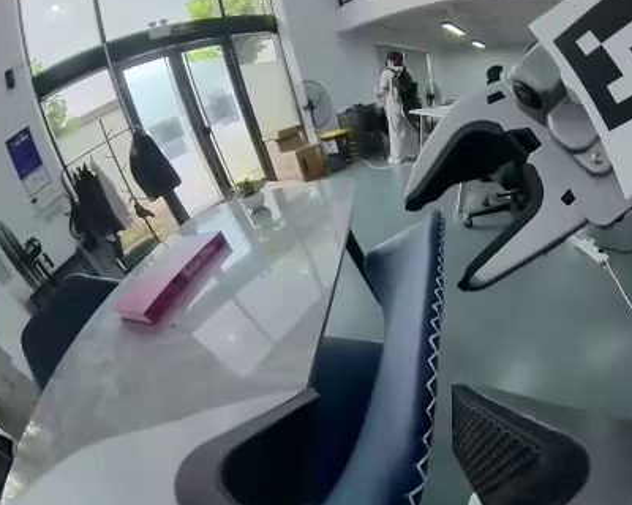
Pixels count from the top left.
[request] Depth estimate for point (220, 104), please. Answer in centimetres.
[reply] Roughly 348.2 centimetres.
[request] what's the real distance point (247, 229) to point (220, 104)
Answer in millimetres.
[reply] I get 3881 millimetres.
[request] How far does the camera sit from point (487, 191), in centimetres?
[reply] The depth is 195.2 centimetres.
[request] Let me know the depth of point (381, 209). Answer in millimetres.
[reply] I'd say 2284 millimetres.
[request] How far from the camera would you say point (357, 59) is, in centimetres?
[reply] I'd estimate 435.6 centimetres.
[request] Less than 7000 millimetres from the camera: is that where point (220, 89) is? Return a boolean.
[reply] True
